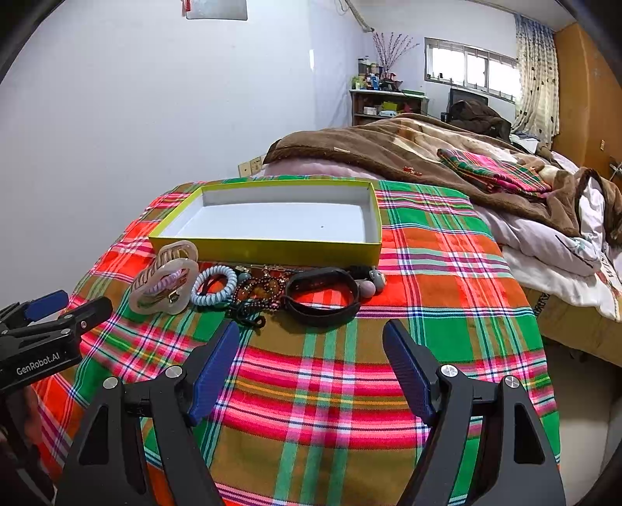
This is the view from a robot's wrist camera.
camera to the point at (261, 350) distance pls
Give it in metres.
approx. 0.170 m
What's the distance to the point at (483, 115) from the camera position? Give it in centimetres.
approx. 141.9 cm
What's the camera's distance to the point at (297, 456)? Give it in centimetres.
approx. 11.0 cm
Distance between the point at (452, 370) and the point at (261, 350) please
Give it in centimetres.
approx. 13.7 cm
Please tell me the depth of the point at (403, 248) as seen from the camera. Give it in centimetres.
approx. 25.5 cm
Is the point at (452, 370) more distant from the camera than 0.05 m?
yes
